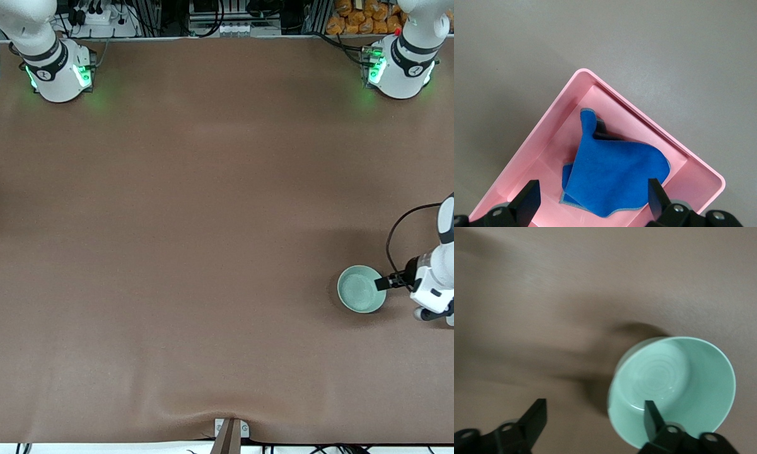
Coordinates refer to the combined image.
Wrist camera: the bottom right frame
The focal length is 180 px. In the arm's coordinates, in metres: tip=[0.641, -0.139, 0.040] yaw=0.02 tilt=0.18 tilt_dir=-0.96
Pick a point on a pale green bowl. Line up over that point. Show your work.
Pale green bowl: at (681, 373)
Going straight down, the gripper lands at: (593, 388)
Gap right in the picture: about 0.101 m
Gap up in the picture: about 0.012 m
Picture right, in the arm's axes = (cos(yaw), sin(yaw)) = (cos(0.02), sin(0.02)) = (1.000, 0.020)
Picture up, in the arm's axes = (-sin(yaw), cos(yaw)) = (-0.020, 1.000)
Move = gap right * picture right + gap up * picture up = 0.101 * (1.000, 0.020) + 0.012 * (-0.020, 1.000) = (0.101, 0.014) m
Goal = tip + move = (0.641, -0.139) + (0.101, 0.014) = (0.742, -0.125) m
Length of the move = sqrt(0.101^2 + 0.014^2) = 0.102 m
Lined up before the move (within 0.02 m)? 0.102 >= 0.02, so no
